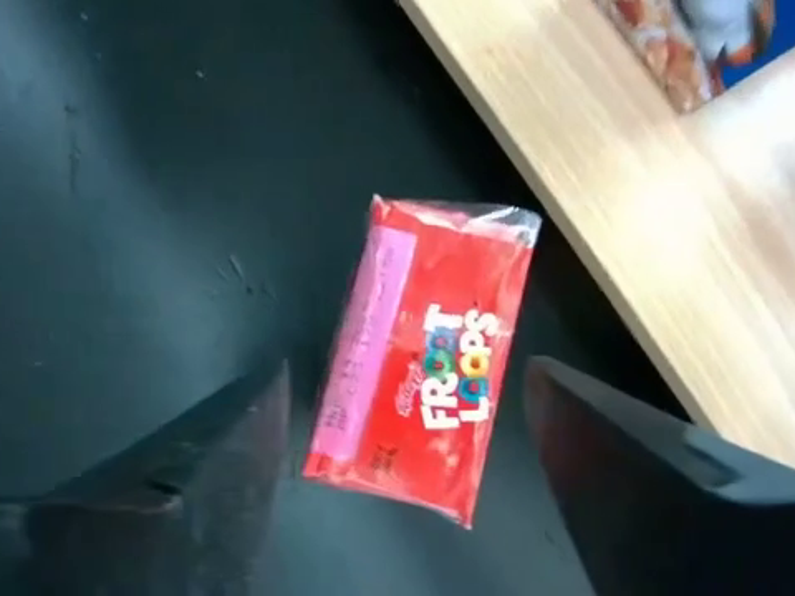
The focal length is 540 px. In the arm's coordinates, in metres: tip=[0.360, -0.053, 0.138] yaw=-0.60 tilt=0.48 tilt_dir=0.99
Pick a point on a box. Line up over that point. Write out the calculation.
Box: at (706, 42)
Going straight down, the gripper lands at: (416, 384)
Gap right in the image ≈ 0.108 m
Gap up in the image ≈ 0.117 m
Image right, in the arm's axes = (cos(yaw), sin(yaw)) = (cos(-0.60), sin(-0.60)) = (0.825, -0.565)
Image up, in the arm's axes = (-sin(yaw), cos(yaw)) = (0.565, 0.825)
Move = gap right × image right + gap up × image up = 0.108 × (0.825, -0.565) + 0.117 × (0.565, 0.825) = (0.155, 0.036) m
Goal = tip + move = (0.360, -0.053) + (0.155, 0.036) = (0.515, -0.017) m
Length of the move = √(0.155² + 0.036²) = 0.159 m
Lined up before moving (within 0.02 m)? 0.159 ≥ 0.02, so no
